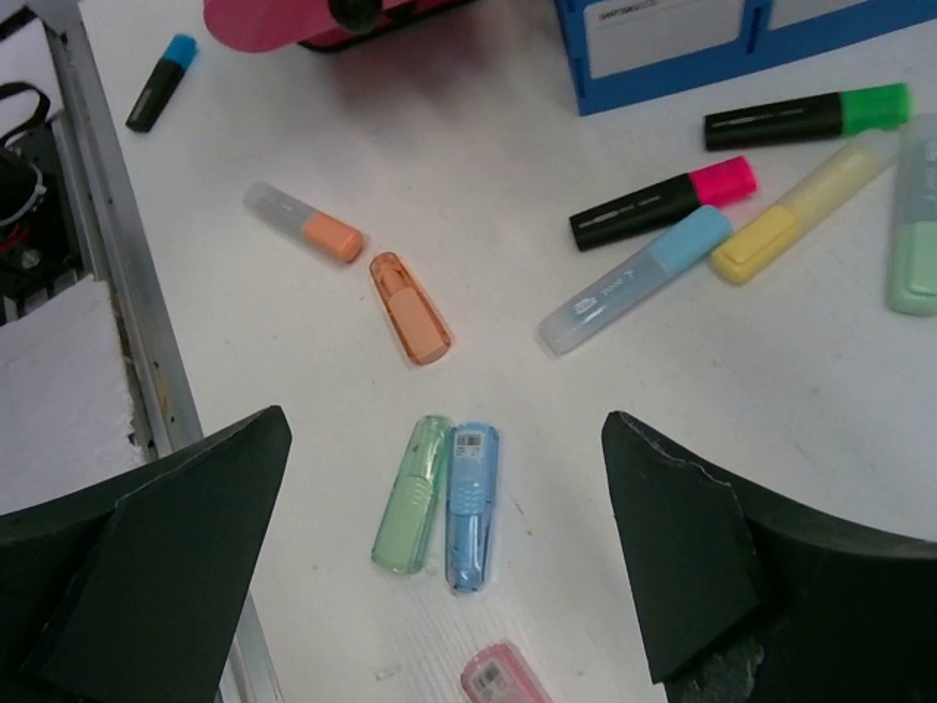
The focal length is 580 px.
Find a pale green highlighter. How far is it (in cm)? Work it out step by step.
Pixel: (398, 549)
Opposite edges: (394, 572), (432, 416)
Size in the image = √((432 - 394)² + (572 - 416)²) = 161 px
Actual size ≈ 8.5 cm
Depth = focal length × actual size / size in the image = 580 × 8.5 / 161 = 30.6 cm
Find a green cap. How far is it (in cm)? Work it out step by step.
Pixel: (886, 106)
Opposite edges: (873, 88), (879, 127)
Size in the image = √((879 - 873)² + (127 - 88)²) = 39 px
Actual size ≈ 2.2 cm
Depth = focal length × actual size / size in the image = 580 × 2.2 / 39 = 32.7 cm
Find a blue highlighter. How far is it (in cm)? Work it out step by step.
Pixel: (476, 443)
Opposite edges: (463, 593), (477, 423)
Size in the image = √((477 - 463)² + (593 - 423)²) = 171 px
Actual size ≈ 8.5 cm
Depth = focal length × actual size / size in the image = 580 × 8.5 / 171 = 28.8 cm
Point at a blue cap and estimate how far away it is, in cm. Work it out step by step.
Pixel: (704, 230)
Opposite edges: (658, 262), (724, 216)
Size in the image = √((724 - 658)² + (262 - 216)²) = 80 px
Actual size ≈ 4.4 cm
Depth = focal length × actual size / size in the image = 580 × 4.4 / 80 = 31.9 cm
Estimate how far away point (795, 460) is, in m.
0.27
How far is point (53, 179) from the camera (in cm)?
52.0
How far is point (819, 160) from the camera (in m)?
0.33
